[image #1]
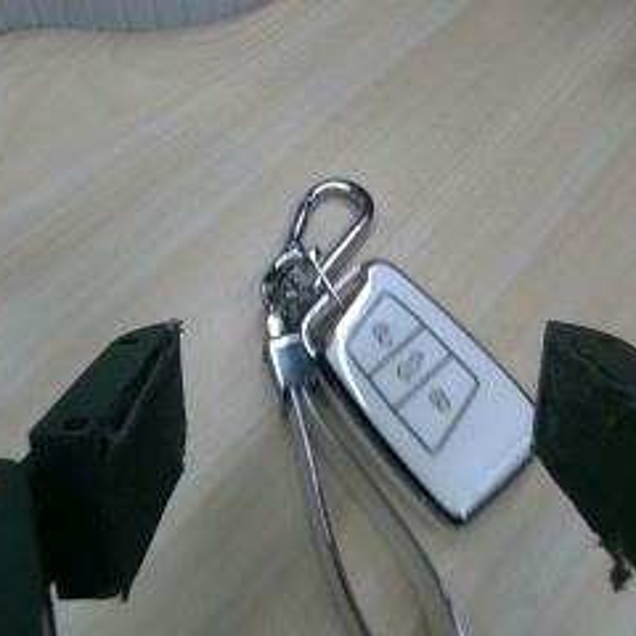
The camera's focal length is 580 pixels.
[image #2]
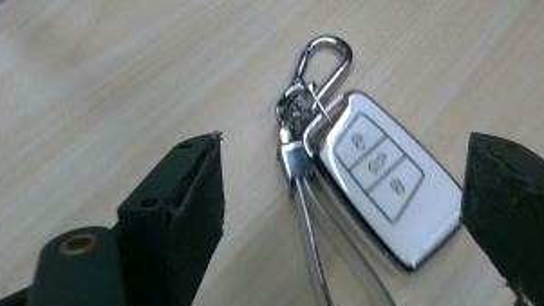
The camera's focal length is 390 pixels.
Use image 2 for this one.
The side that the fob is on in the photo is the right.
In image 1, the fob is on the right.
